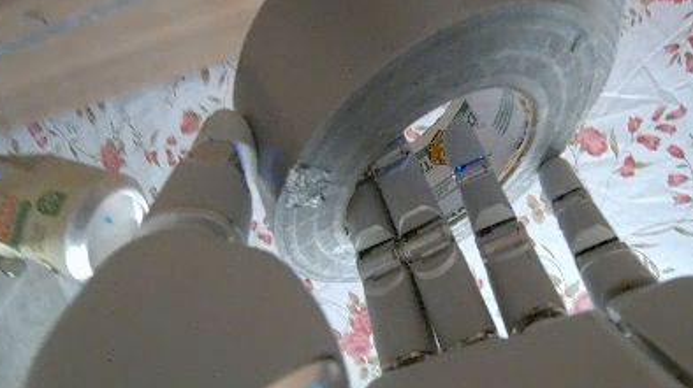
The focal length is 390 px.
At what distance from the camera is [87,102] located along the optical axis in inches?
25.58

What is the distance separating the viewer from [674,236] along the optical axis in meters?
0.44

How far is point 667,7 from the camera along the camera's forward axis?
42.5 centimetres

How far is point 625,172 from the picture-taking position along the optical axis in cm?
45.6

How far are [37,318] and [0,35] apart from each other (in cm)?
77.7

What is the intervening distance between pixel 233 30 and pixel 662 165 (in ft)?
1.72

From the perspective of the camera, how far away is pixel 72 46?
441 millimetres

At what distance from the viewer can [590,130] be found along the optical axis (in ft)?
1.53

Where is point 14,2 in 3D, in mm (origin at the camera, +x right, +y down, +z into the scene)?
(-237, -124, 338)

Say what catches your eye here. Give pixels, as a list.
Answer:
- bottle (27,215)

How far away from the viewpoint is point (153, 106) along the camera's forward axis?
0.71m

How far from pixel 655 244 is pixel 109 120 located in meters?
0.86

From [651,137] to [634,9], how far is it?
13.7cm

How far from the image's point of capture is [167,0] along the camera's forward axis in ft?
1.25

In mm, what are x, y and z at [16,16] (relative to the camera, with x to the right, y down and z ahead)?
(-252, -123, 361)
